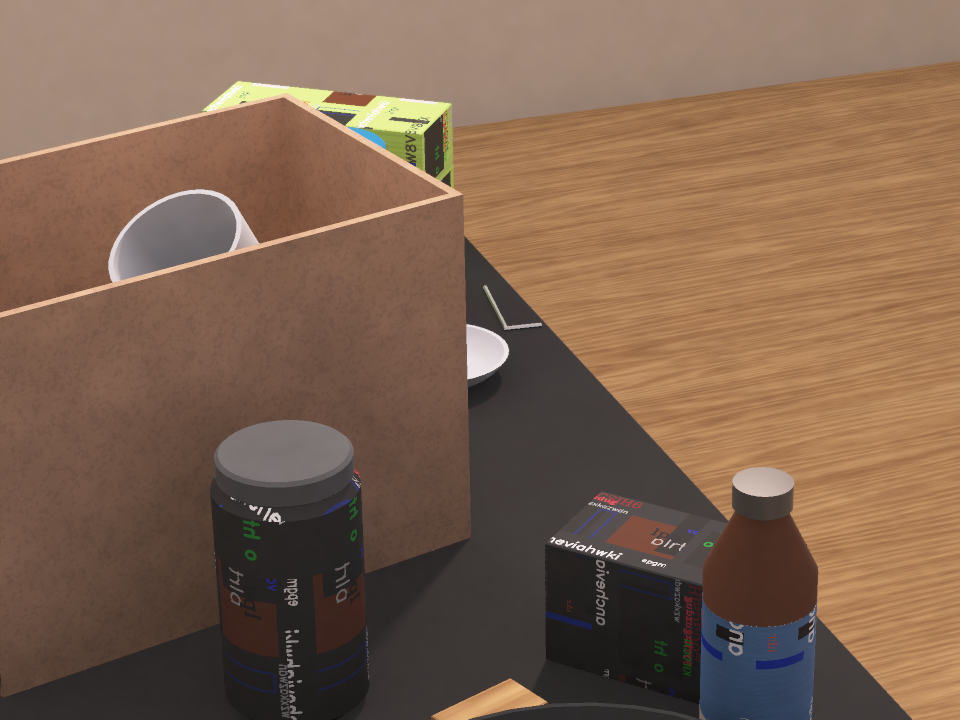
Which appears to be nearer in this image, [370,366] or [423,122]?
[370,366]

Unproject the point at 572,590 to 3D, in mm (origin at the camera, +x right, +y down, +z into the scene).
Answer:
(50, 123, 1395)

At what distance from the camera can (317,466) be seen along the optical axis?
1317 mm

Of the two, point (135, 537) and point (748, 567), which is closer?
point (748, 567)

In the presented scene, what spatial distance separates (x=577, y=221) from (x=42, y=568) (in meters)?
2.48

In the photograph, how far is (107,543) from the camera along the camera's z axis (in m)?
1.40

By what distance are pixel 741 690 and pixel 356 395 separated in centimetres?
29.8

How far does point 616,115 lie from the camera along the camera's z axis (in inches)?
165.39

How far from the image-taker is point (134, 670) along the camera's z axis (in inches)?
56.01

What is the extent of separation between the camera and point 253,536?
4.310 feet

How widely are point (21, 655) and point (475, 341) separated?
468mm

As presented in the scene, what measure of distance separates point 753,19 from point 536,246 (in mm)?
743

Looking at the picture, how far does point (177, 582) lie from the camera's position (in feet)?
4.72

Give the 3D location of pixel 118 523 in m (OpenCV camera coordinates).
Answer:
(-0.194, 0.088, 1.401)

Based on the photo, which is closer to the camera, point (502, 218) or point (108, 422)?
point (108, 422)

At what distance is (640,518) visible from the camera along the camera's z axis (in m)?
1.41

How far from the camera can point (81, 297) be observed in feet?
4.38
